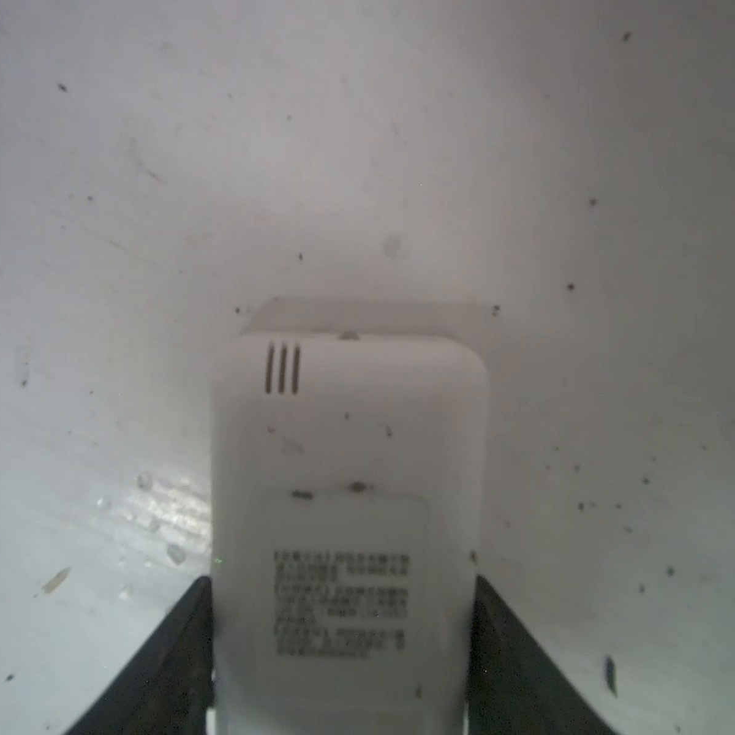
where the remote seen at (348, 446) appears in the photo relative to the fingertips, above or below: above
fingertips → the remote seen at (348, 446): 4.1 cm
